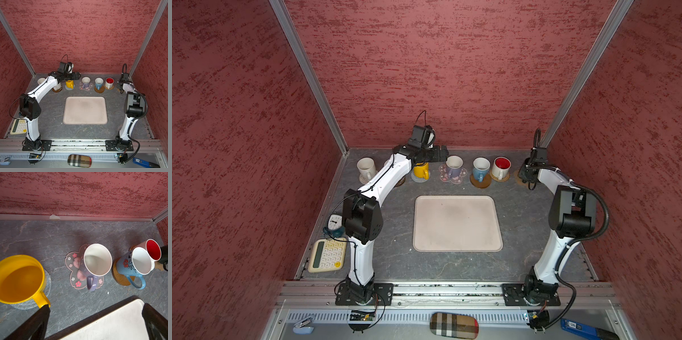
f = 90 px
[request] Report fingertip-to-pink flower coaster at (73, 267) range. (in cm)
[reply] Right now, the pink flower coaster at (73, 267) is 23 cm from the gripper tips.
